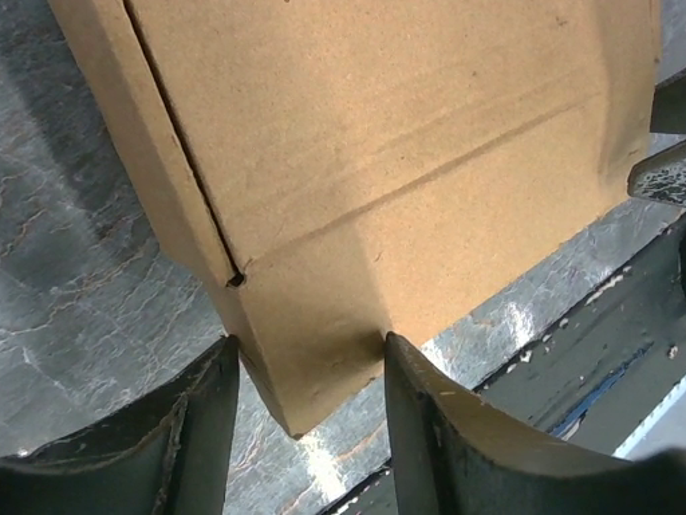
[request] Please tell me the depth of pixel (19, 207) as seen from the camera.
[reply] 0.137 meters.
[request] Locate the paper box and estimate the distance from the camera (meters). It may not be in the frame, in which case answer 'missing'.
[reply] (390, 121), 0.133 meters
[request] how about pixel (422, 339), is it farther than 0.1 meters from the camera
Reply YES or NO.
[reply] YES.
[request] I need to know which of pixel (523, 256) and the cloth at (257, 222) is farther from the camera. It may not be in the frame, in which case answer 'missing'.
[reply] missing
